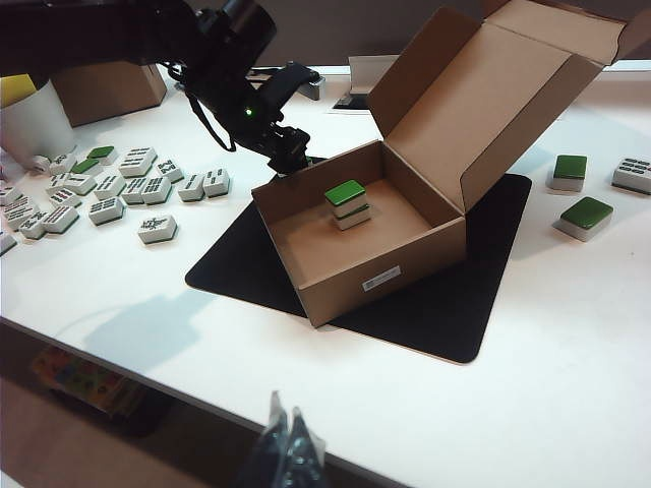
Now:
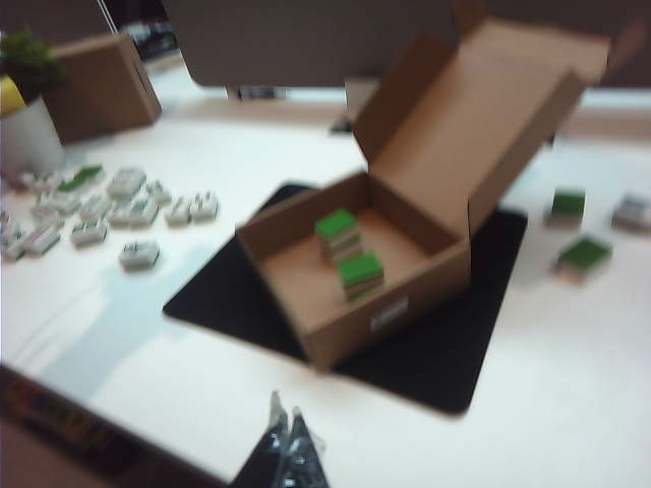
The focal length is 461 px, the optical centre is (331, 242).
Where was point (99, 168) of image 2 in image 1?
[110, 149]
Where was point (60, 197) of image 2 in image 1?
[75, 178]
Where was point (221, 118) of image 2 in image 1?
hidden
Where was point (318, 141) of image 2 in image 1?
[326, 116]
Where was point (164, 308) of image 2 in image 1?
[186, 275]
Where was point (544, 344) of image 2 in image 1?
[547, 299]
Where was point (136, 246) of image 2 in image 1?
[154, 221]
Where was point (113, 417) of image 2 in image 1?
[145, 378]
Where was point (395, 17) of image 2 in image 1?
out of view
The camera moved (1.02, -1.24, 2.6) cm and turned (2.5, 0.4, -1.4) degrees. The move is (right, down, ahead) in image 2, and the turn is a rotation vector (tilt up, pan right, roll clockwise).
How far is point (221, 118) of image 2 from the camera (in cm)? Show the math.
In image 1: hidden, so can't triangulate
Estimated depth ≈ 99.4 cm
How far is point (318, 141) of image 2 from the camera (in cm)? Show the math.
In image 1: (326, 116)
Lens distortion: small
Without the rotation = (326, 116) rotated by (-2.5, -0.4, 1.4) degrees = (326, 137)
Shift in x = 326 − 318 = 8 px, too small to triangulate
Estimated depth ≈ 82.2 cm
